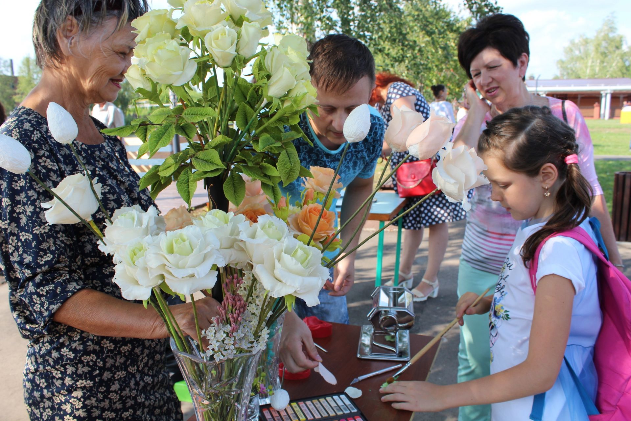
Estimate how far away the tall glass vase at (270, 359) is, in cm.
102.6
